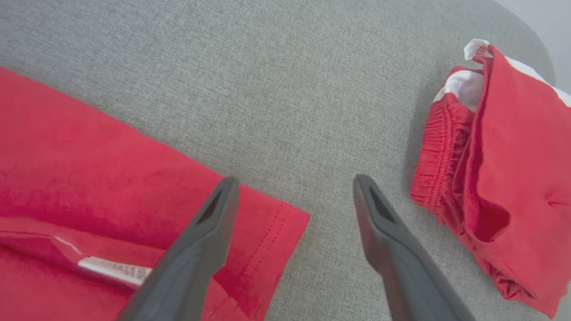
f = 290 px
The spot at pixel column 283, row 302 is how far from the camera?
From the viewpoint of this photo, the spot at pixel column 283, row 302 is 0.160 meters away.
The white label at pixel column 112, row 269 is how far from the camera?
From the viewpoint of this photo, the white label at pixel column 112, row 269 is 0.133 meters away.
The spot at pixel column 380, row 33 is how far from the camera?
From the viewpoint of this photo, the spot at pixel column 380, row 33 is 0.236 meters away.
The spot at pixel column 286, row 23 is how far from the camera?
From the viewpoint of this photo, the spot at pixel column 286, row 23 is 0.213 meters away.
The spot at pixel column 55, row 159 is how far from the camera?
From the viewpoint of this photo, the spot at pixel column 55, row 159 is 0.149 meters away.
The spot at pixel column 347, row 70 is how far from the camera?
From the viewpoint of this photo, the spot at pixel column 347, row 70 is 0.214 meters away.
